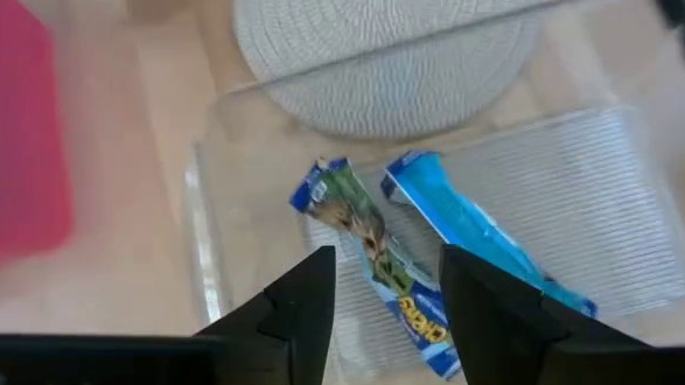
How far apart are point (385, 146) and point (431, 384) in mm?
138

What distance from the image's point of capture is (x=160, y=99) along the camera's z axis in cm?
25.7

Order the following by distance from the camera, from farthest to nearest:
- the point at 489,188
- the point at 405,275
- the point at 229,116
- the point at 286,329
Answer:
the point at 229,116, the point at 489,188, the point at 405,275, the point at 286,329

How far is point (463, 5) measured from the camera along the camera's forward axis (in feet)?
0.810

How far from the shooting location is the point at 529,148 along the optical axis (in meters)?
0.224

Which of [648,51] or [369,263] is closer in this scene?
[369,263]

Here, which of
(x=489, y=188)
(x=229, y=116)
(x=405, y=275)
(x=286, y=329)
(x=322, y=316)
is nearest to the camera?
(x=286, y=329)

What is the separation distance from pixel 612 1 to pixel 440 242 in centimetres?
19.2

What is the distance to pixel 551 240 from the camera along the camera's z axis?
8.36 inches

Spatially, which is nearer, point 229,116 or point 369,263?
point 369,263

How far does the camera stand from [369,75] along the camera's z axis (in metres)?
0.239

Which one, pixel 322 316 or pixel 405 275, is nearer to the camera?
pixel 322 316

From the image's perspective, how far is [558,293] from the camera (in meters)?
0.181

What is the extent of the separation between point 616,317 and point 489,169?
0.342 feet

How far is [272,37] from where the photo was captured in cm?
25.0

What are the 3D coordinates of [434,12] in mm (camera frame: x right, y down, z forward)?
(60, -118, 247)

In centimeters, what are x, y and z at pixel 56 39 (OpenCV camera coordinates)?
(-20.9, -11.2, 27.4)

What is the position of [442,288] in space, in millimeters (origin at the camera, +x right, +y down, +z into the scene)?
(23, 23, 88)

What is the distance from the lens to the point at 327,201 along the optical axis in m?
0.198

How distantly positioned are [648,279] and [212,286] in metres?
0.248

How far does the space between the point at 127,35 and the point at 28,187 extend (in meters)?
0.124

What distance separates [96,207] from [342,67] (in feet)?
0.608

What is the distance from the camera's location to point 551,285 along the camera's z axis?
183 millimetres
